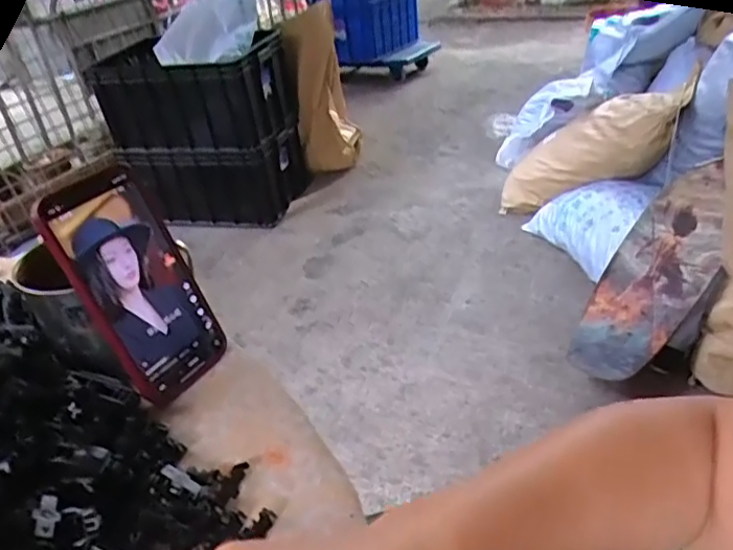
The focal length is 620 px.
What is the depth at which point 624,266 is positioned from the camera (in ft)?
4.731

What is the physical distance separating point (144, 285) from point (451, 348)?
1.097 m

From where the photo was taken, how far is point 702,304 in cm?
141.3

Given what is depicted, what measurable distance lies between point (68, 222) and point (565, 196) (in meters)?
1.458

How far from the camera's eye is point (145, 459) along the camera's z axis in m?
0.376

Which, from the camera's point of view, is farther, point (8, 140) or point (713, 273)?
point (8, 140)

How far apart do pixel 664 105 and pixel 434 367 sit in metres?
1.325

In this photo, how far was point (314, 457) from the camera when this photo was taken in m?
0.391

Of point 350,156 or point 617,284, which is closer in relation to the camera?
point 617,284

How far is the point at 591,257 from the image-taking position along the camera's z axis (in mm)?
1707

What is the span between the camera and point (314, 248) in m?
1.661

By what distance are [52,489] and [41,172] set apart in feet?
5.824

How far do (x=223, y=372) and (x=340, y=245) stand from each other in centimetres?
121.6

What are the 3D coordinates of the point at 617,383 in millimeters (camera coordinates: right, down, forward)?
(534, 230, 1320)

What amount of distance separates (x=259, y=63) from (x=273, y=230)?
0.461 metres

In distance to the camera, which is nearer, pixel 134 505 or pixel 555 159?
pixel 134 505

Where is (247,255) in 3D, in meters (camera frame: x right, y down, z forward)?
(-0.321, -0.052, 1.668)

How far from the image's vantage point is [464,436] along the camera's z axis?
4.236 feet

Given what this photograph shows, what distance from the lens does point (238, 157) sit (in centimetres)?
156.9

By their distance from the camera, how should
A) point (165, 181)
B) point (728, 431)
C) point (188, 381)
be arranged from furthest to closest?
point (165, 181)
point (188, 381)
point (728, 431)

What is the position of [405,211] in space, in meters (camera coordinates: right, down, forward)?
(0.105, -0.171, 1.675)

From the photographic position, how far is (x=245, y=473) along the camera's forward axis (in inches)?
14.96

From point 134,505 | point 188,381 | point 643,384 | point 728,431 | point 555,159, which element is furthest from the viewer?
point 555,159
